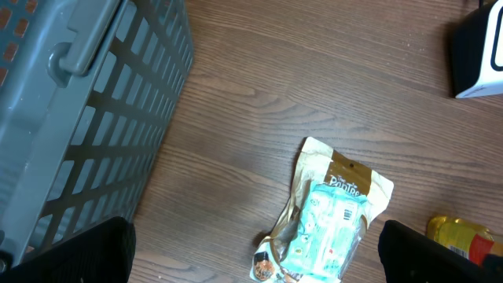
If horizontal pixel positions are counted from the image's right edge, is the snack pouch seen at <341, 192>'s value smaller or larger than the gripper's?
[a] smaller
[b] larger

a

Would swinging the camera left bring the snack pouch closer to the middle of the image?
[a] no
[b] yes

a

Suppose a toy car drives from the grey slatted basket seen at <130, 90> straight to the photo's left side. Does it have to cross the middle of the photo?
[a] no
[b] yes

a

